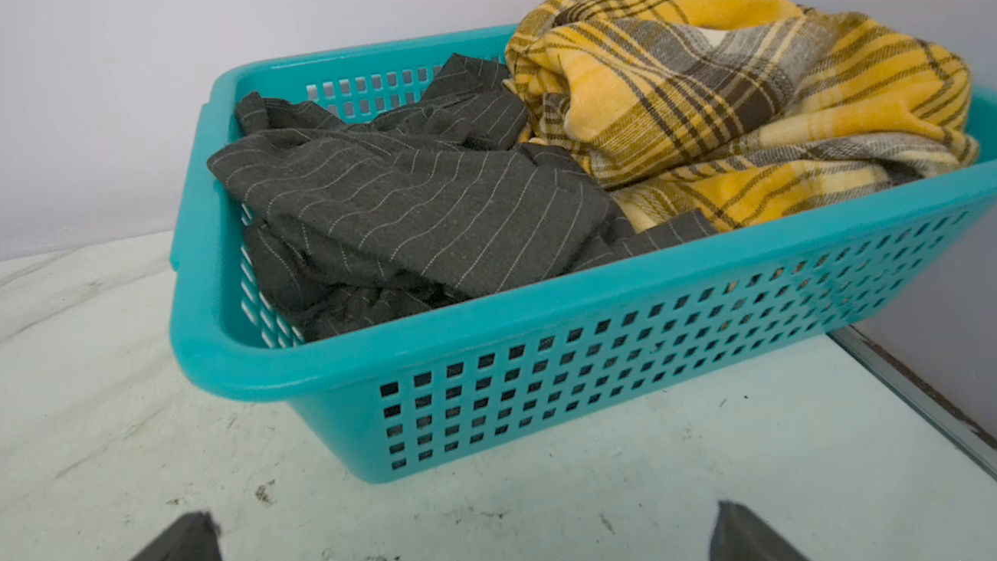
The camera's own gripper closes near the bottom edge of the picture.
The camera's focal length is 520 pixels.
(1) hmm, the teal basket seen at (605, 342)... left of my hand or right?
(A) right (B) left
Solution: (A)
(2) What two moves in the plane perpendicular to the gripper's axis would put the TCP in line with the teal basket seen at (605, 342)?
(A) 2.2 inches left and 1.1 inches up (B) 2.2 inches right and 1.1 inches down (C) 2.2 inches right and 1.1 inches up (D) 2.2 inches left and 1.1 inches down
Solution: (B)
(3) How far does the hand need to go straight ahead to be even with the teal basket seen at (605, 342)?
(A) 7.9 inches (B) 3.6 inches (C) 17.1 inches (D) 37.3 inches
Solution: (B)
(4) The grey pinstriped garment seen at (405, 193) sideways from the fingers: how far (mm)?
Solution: 18 millimeters left.
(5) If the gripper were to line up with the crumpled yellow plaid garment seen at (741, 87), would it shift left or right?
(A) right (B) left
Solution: (A)
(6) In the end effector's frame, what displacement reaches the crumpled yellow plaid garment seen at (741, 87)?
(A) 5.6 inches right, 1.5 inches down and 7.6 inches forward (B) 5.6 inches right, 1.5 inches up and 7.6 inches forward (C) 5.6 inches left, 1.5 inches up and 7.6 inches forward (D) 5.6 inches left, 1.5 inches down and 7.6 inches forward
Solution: (B)
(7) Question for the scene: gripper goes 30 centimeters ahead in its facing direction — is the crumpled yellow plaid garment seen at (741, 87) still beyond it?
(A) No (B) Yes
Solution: (A)
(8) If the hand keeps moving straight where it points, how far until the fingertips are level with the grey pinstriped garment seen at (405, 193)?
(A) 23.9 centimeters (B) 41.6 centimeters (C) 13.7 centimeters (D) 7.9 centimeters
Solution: (C)
